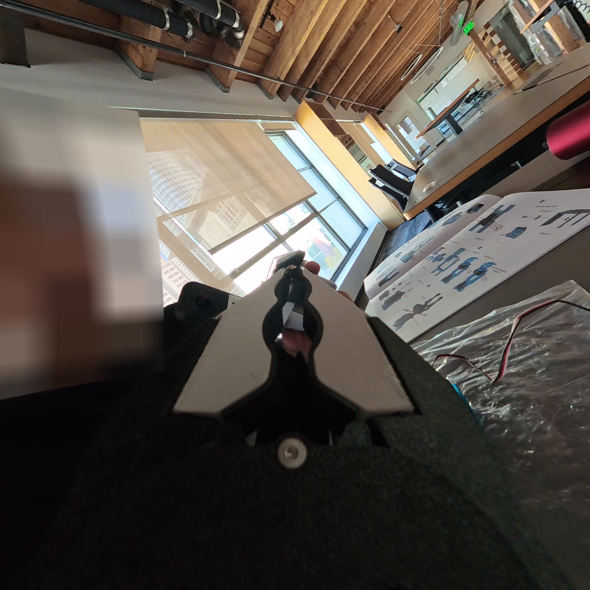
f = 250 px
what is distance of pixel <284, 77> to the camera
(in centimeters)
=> Approximately 394 centimeters
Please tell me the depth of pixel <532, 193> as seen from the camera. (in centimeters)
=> Approximately 36 centimeters
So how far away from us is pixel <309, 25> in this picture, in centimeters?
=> Approximately 346 centimeters
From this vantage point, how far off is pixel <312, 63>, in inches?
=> Approximately 180 inches
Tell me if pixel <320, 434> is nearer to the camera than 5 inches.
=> No
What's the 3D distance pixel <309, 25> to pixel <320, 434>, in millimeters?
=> Approximately 5055 millimeters
